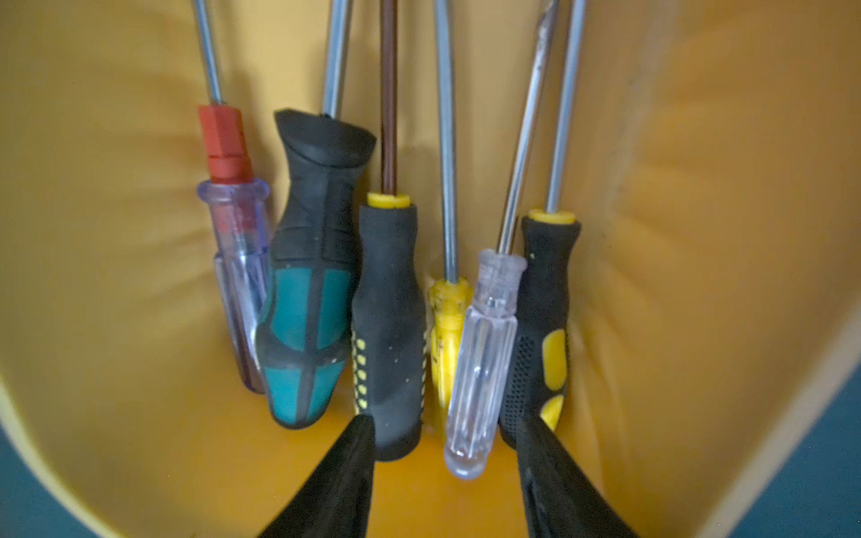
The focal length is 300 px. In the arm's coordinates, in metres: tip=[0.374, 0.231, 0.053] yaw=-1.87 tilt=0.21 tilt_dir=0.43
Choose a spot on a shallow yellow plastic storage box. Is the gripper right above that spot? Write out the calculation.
Shallow yellow plastic storage box: at (180, 430)
Spot straight below the gripper: (442, 391)
Offset right in the image ≈ -0.088 m
Offset up in the image ≈ -0.006 m
Image right, in the arm's axes = (cos(yaw), sin(yaw)) = (cos(-1.87), sin(-1.87)) = (-0.295, -0.956)
Image up, in the arm's axes = (-sin(yaw), cos(yaw)) = (0.956, -0.295)
Move = offset right × image right + offset up × image up = -0.088 × (-0.295, -0.956) + (-0.006) × (0.956, -0.295) = (0.020, 0.086) m
New position = tip + move = (0.374, 0.231) + (0.020, 0.086) = (0.394, 0.317) m
Distance to move = √(0.020² + 0.086²) = 0.088 m
Lined up (within 0.02 m)? 0.088 ≥ 0.02, so no
